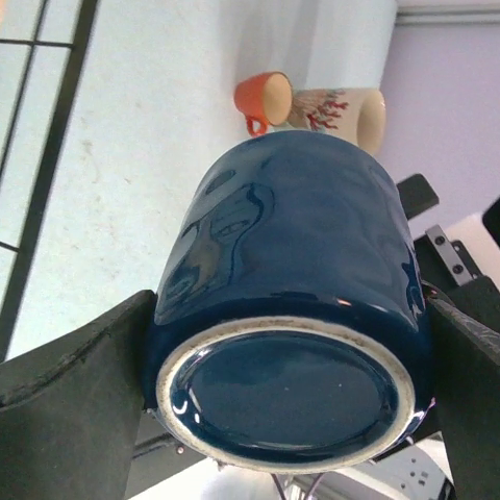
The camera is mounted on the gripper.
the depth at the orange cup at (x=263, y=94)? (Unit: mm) 531 millimetres
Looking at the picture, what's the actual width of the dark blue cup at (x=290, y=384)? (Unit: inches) 2.7 inches
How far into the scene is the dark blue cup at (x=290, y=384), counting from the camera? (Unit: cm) 11.4 centimetres
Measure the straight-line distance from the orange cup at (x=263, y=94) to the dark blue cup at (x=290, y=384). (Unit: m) 0.474 metres
